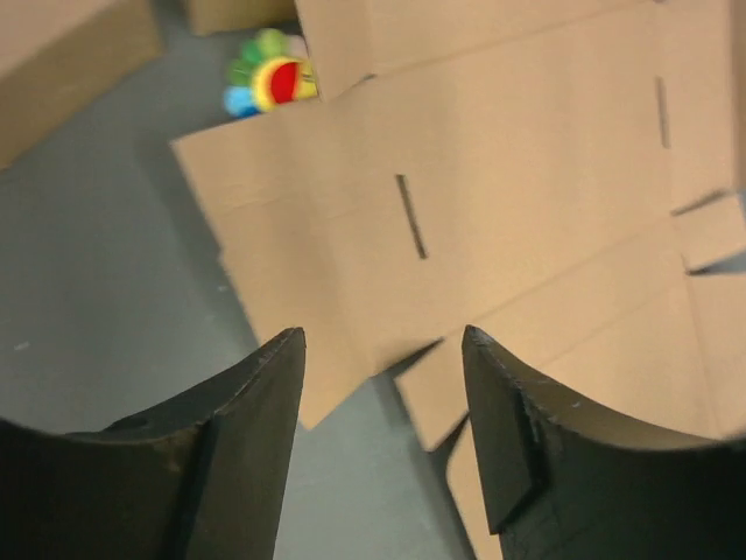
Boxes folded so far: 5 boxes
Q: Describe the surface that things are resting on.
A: Things are resting on a plain, dark grey surface.
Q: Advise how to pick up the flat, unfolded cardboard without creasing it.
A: Grip an edge and lift gently
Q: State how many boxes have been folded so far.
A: 5 boxes
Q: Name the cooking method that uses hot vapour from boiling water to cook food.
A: Steaming
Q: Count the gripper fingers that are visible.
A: Two
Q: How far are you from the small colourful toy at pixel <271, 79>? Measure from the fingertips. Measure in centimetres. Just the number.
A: 18.3
